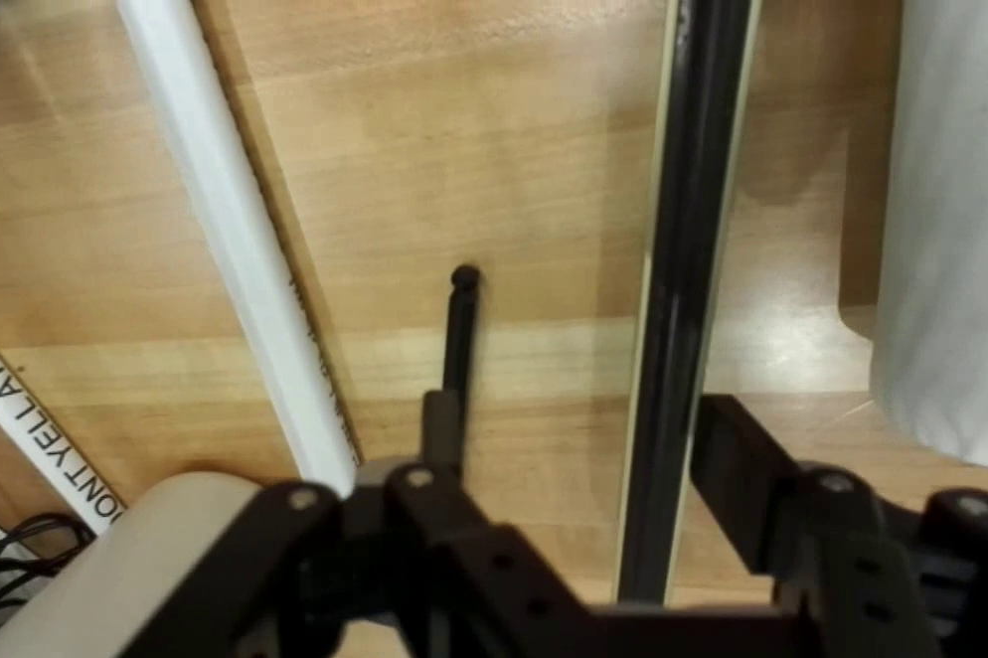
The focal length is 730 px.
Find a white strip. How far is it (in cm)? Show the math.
Position in the image: (240, 229)
Edges: (213, 255), (275, 232)
Span in the image = sqrt((275 - 213)**2 + (255 - 232)**2) = 66 px
Actual span ~ 2.0 cm
Depth = focal length * actual span / span in the image = 730 * 2.0 / 66 = 22.1 cm
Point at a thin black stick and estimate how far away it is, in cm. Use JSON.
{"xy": [461, 333], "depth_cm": 22.3}
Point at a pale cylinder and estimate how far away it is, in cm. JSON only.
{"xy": [101, 596], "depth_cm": 23.2}
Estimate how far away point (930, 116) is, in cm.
13.4
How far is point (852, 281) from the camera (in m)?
0.193
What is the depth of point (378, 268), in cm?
22.9
